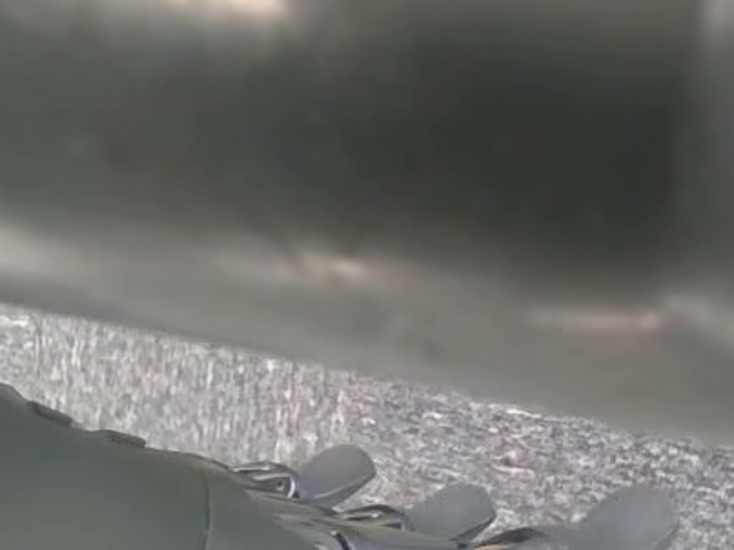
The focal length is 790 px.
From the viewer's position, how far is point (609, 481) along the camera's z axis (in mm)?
608

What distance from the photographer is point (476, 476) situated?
0.67m

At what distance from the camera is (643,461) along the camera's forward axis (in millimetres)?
592

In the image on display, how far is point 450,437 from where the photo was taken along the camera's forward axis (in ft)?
2.25

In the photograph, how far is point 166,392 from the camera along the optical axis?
873 mm

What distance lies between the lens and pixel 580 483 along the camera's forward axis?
621mm

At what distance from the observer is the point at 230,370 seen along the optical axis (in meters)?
0.82
